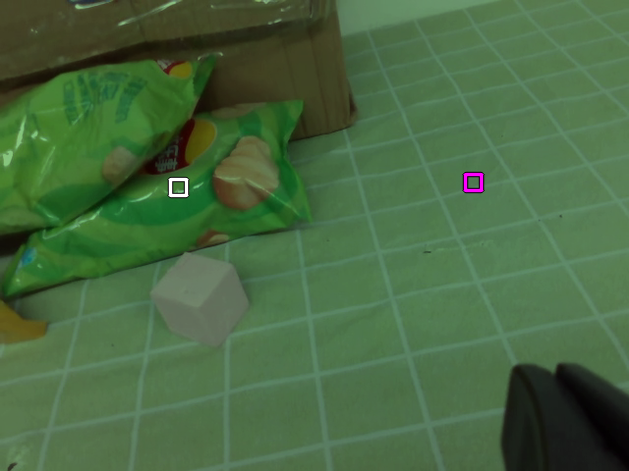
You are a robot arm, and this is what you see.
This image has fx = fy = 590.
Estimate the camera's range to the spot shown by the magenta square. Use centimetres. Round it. approx. 40 centimetres
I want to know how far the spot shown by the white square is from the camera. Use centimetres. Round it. approx. 36 centimetres
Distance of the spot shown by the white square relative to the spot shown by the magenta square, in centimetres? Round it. approx. 19 centimetres
